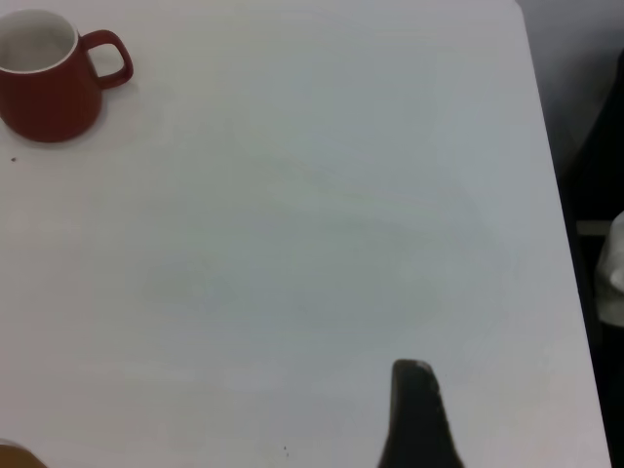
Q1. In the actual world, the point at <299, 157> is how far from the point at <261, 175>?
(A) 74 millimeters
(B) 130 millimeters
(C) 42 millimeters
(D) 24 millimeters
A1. C

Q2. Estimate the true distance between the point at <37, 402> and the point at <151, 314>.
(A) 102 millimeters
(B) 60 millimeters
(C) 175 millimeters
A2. A

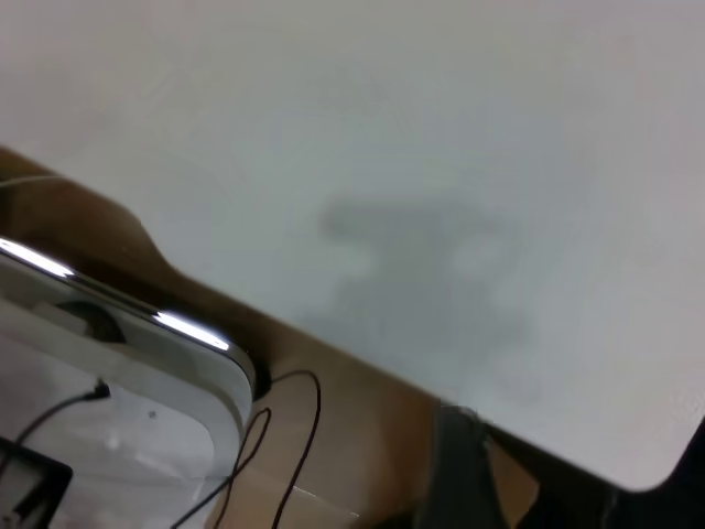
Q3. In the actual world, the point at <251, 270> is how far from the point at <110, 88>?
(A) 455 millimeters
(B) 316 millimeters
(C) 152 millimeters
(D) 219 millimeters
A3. C

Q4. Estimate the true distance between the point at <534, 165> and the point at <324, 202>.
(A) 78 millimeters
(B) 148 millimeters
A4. B

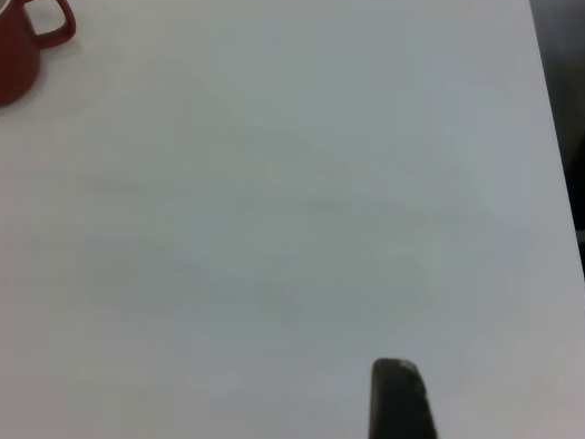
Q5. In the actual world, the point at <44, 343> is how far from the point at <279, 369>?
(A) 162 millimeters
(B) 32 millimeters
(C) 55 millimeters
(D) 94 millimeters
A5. A

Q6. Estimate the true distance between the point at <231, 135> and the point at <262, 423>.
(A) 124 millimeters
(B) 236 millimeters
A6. B

